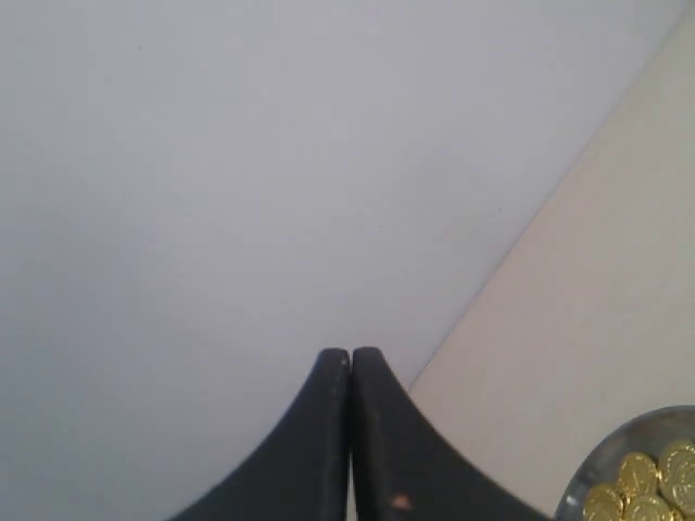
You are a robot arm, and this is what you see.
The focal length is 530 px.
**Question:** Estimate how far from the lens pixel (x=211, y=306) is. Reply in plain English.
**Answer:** The depth of pixel (x=211, y=306) is 74 cm.

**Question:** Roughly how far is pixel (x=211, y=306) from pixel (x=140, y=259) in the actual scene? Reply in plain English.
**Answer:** A straight line from pixel (x=211, y=306) to pixel (x=140, y=259) would be 11 cm long.

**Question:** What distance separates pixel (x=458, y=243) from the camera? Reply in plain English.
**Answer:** Relative to the camera, pixel (x=458, y=243) sits at a depth of 71 cm.

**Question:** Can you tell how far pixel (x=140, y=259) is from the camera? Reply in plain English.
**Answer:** Measured from the camera, pixel (x=140, y=259) is 71 cm away.

